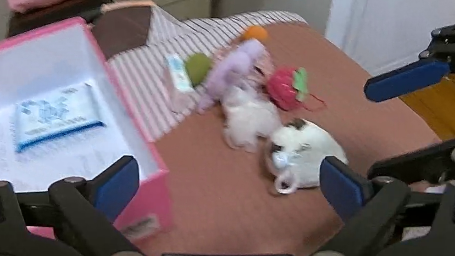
1. Toward the white plush located at (307, 149): must the brown cover located at (222, 211) shift left or right in the frame?
Right.
2. From where the camera sits, is the open pink box located at (148, 197) farther or closer than the blue-white packet located at (56, 119)?
Closer.
3. which direction does the open pink box located at (148, 197) need to be dragged to reach the fluffy white toy located at (249, 119), right or left?
Right.
4. Within the camera frame, is the blue-white packet located at (56, 119) situated up or down from the open pink box located at (148, 197)?
Up.
5. Find the blue-white packet located at (56, 119) in the image. Is the red strawberry located at (286, 84) to the right or left of it?
Right.
6. To bring the white plush located at (307, 149) to the purple plush located at (235, 69), is the motion to the right or to the left in the image?
Left.
7. Which way, up or down in the image, would the open pink box located at (148, 197) have to slide to end up at the red strawberry located at (286, 84)?
Up.
